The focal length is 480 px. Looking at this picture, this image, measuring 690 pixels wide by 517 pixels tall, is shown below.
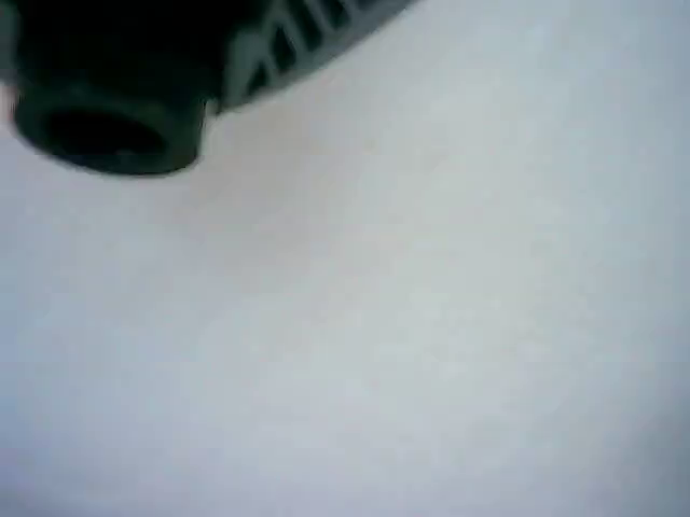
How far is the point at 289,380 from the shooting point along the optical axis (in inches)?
9.11

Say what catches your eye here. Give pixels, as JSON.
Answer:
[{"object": "dark tubular sleeve", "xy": [109, 129]}]

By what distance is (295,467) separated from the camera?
24.2cm

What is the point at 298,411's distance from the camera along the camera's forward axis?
237 mm

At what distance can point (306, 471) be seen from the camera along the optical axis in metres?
0.24

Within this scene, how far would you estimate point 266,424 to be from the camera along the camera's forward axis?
237 mm

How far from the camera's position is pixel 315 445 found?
24.1 cm

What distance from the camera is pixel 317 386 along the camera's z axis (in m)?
0.23
